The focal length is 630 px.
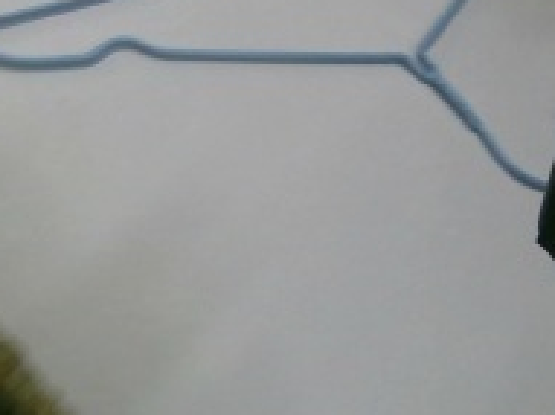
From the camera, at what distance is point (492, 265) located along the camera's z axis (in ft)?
0.90

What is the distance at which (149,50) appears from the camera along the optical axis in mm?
295

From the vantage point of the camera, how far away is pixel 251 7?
1.085 ft

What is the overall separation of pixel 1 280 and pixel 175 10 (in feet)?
0.56

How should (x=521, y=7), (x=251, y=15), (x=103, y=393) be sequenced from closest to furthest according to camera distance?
1. (x=103, y=393)
2. (x=251, y=15)
3. (x=521, y=7)

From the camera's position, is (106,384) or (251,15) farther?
(251,15)

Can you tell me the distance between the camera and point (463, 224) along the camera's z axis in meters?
0.28

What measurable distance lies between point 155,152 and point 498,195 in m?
0.15

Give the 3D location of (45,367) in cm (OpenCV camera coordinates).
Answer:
(-7.7, 5.3, 20.4)

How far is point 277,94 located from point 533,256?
132mm

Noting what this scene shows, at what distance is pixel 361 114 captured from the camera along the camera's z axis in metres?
0.30

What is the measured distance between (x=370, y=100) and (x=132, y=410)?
18.5 centimetres

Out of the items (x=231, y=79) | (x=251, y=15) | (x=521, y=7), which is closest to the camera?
(x=231, y=79)

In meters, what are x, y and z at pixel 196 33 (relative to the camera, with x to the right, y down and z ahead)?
(-0.041, -0.088, 0.310)

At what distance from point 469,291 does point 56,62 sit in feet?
0.67

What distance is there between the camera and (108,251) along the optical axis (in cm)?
23.3

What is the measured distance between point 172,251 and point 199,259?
0.01 metres

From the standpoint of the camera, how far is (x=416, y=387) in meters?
0.23

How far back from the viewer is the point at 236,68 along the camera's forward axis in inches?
11.92

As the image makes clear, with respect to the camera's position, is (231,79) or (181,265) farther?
(231,79)

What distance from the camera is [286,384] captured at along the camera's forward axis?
0.22m

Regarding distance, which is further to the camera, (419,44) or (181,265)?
(419,44)

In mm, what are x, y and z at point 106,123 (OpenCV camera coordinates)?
(-75, -36, 266)
